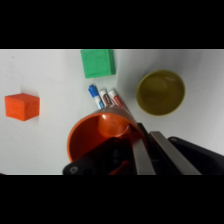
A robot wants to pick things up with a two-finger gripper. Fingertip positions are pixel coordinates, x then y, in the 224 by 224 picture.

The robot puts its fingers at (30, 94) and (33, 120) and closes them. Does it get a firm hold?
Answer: Yes

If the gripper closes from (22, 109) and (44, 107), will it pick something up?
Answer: No

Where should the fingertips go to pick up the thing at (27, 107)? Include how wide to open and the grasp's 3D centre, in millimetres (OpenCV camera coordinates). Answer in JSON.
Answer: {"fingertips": [[23, 92], [30, 119]], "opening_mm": 78, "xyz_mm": [-236, -19, 335]}

